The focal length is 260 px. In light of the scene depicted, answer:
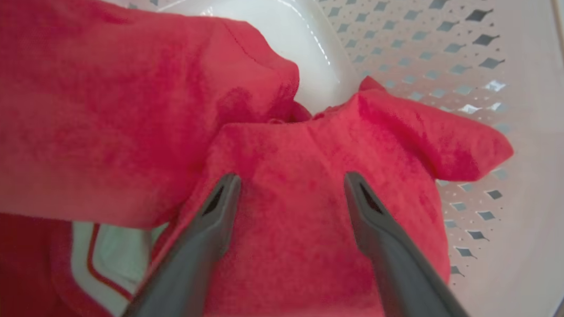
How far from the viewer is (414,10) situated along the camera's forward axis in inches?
4.80

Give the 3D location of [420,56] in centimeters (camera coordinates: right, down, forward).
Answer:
(7.5, -5.5, 13.5)

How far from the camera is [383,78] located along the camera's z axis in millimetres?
158

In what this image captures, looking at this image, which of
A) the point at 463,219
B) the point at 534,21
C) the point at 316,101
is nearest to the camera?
the point at 534,21

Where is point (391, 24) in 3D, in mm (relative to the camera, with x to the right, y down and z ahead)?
(58, -71, 134)

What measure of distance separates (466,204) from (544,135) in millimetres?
54

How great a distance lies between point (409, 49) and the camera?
0.447 ft

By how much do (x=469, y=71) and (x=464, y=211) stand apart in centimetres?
8.2

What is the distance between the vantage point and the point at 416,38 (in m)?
0.130

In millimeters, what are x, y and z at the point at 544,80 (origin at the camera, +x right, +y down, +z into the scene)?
(116, -35, 105)

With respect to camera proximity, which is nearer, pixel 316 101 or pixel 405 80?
pixel 405 80

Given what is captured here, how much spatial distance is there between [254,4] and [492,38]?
0.130m

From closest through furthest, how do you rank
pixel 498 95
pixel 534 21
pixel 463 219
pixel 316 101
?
pixel 534 21, pixel 498 95, pixel 463 219, pixel 316 101

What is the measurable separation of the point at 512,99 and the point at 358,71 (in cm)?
8.3

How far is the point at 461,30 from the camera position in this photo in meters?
0.116

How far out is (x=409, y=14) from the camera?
4.90 inches

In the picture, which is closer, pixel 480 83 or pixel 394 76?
pixel 480 83

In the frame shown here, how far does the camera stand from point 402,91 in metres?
0.155

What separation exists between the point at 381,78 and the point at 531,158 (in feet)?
0.294

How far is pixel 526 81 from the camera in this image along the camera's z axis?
11.0 cm

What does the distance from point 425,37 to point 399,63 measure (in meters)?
0.020

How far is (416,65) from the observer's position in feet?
0.458
